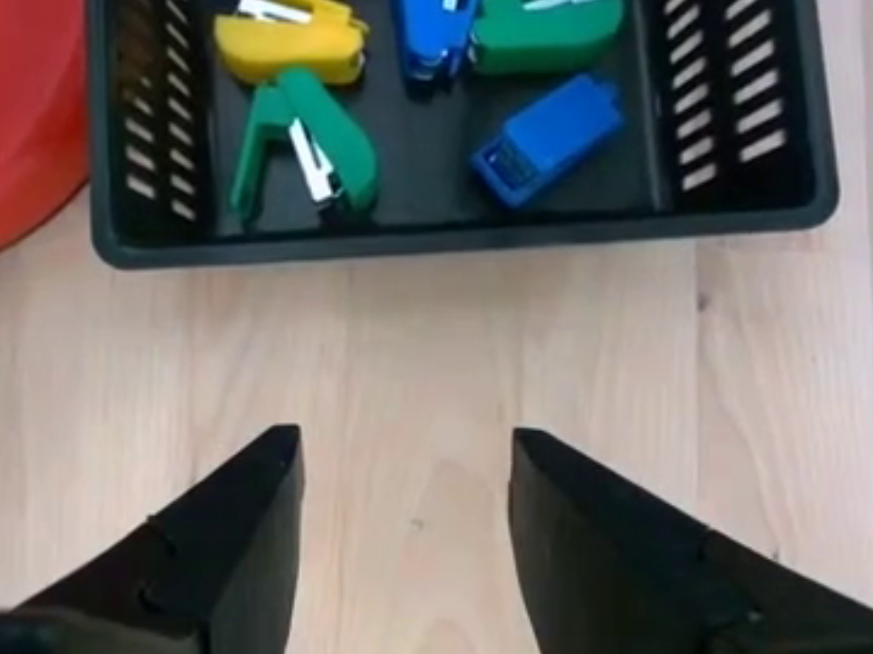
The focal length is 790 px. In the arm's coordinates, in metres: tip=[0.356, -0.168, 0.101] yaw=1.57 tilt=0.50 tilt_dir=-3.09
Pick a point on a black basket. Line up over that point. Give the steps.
Black basket: at (718, 161)
Going straight down, the gripper lands at: (378, 453)
Gap right in the image ≈ 0.084 m
Gap up in the image ≈ 0.071 m
Image right, in the arm's axes = (cos(yaw), sin(yaw)) = (cos(1.57), sin(1.57)) = (0.001, 1.000)
Image up, in the arm's axes = (-sin(yaw), cos(yaw)) = (-1.000, 0.001)
Move = gap right * image right + gap up * image up = 0.084 * (0.001, 1.000) + 0.071 * (-1.000, 0.001) = (-0.071, 0.084) m
New position = tip + move = (0.356, -0.168) + (-0.071, 0.084) = (0.285, -0.084) m
Length of the move = sqrt((-0.071)^2 + 0.084^2) = 0.110 m
Already lined up (within 0.02 m)? 0.110 >= 0.02, so no
